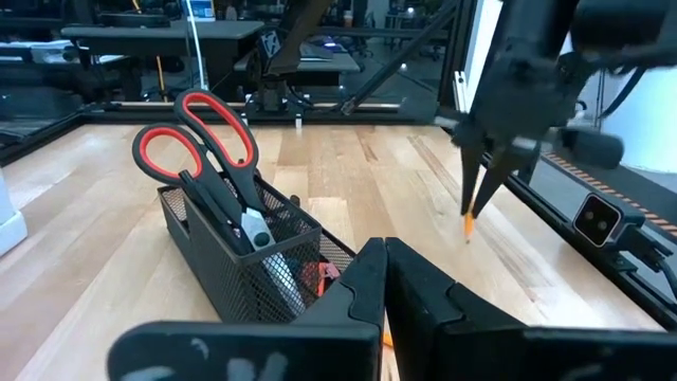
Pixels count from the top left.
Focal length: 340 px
depth of the surface at (169, 118): 0.686 m
depth of the surface at (92, 150): 0.552 m
depth of the surface at (403, 361): 0.080 m
depth of the surface at (627, 285): 0.314 m
depth of the surface at (225, 25): 1.065 m
depth of the surface at (200, 314): 0.270 m
